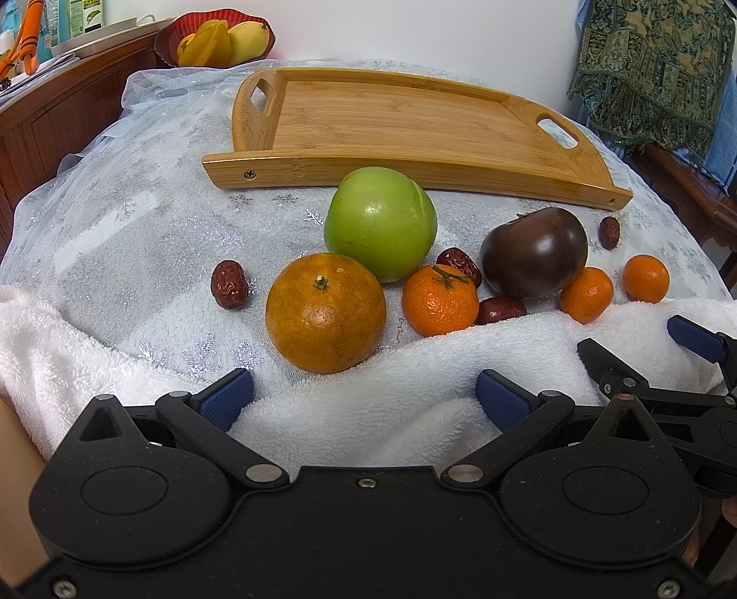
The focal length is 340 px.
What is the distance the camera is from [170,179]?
0.765ft

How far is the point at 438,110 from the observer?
0.353m

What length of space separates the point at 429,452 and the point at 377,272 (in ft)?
0.291

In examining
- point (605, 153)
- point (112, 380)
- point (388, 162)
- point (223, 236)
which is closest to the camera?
point (112, 380)

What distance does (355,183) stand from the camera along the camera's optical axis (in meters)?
0.162

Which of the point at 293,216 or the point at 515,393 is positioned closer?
the point at 515,393

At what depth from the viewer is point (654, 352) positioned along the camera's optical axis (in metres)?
0.169

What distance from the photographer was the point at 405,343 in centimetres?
17.1

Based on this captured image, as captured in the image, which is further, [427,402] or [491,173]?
[491,173]

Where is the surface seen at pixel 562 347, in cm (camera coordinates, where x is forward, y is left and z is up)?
(15.8, -10.2, -2.9)

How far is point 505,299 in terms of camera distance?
17.9cm

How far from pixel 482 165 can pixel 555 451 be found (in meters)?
0.218

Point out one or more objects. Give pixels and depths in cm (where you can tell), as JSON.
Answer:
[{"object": "red bowl", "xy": [166, 44], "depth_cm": 40.5}, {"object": "dark purple fruit", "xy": [534, 252], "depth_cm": 16.3}, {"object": "empty bamboo tray", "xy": [395, 117], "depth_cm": 31.8}, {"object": "green fruit", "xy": [379, 224], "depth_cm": 15.9}, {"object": "wooden sideboard", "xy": [55, 106]}, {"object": "white towel", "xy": [368, 409], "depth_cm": 13.3}]

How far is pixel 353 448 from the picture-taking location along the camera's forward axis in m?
0.126

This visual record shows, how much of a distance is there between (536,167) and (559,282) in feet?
0.592

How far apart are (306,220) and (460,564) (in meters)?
0.203

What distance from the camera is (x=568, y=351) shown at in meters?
0.158

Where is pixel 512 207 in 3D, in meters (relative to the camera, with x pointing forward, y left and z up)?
(0.252, -0.116, 0.066)
